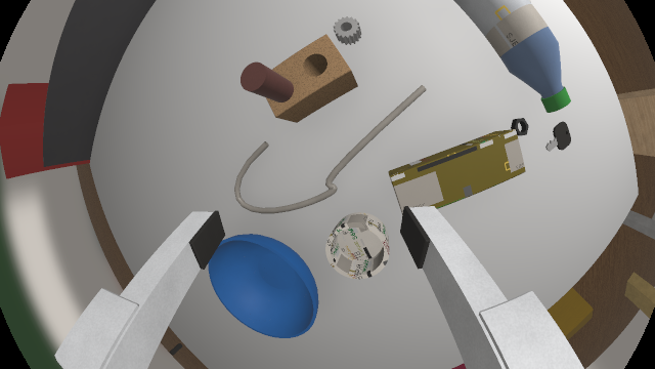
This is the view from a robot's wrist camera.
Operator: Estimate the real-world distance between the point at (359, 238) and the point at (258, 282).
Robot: about 14.1 centimeters
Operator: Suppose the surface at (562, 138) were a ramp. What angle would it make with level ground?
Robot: about 0°
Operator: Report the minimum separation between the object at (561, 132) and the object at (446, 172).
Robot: about 6.2 centimeters
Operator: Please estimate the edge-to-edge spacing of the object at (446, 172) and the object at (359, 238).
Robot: about 2.2 centimeters
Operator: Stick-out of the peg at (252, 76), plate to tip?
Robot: about 4.1 centimeters
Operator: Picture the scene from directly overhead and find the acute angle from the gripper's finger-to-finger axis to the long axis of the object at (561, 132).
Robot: about 29°
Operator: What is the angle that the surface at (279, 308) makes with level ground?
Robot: about 48°
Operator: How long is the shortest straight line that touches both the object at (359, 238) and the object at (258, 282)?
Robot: about 2.0 centimeters
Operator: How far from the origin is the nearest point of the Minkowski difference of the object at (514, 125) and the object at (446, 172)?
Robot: about 2.0 centimeters
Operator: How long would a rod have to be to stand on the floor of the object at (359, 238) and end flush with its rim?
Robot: about 2.6 centimeters
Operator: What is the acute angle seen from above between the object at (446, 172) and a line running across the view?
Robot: about 22°
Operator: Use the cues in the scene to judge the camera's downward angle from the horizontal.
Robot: about 73°
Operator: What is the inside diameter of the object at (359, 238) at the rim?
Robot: about 4.6 centimeters
